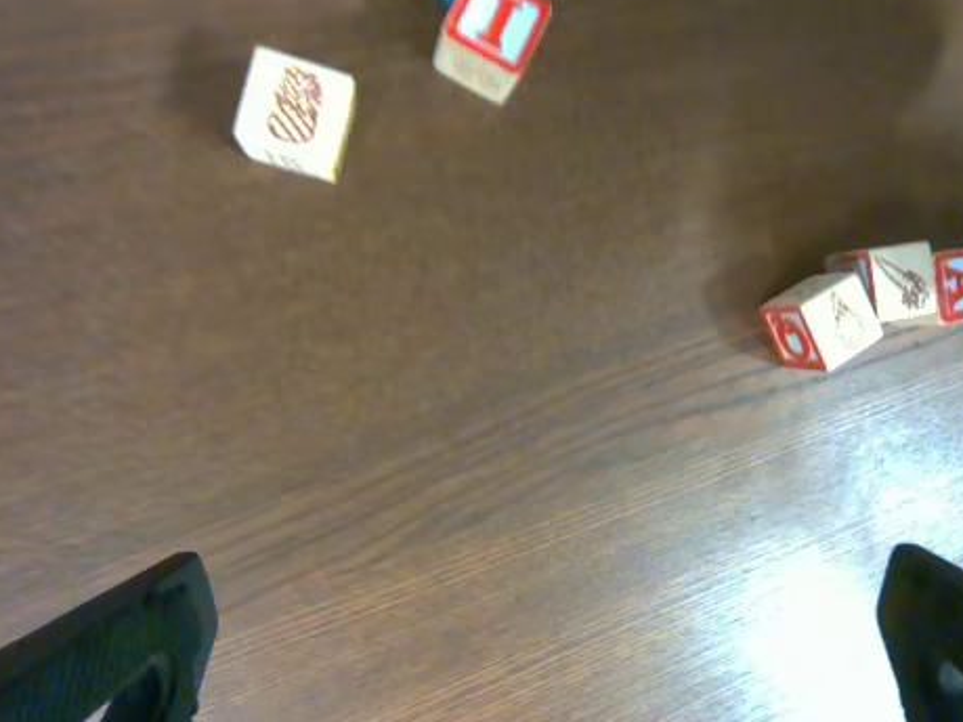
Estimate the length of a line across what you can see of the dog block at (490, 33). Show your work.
True size: about 3.1 cm
Opposite edges: (449, 12), (531, 54)
Size in pixels = sqrt((531 - 449)^2 + (54 - 12)^2) = 92 px
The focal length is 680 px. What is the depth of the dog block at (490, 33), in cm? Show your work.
Depth = focal length * true size / size in pixels = 680 * 3.1 / 92 = 22.9 cm
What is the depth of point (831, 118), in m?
0.304
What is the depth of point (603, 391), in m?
0.276
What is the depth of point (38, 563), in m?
0.224
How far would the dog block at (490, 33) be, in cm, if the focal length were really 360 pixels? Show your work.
Depth = focal length * true size / size in pixels = 360 * 3.1 / 92 = 12.1 cm
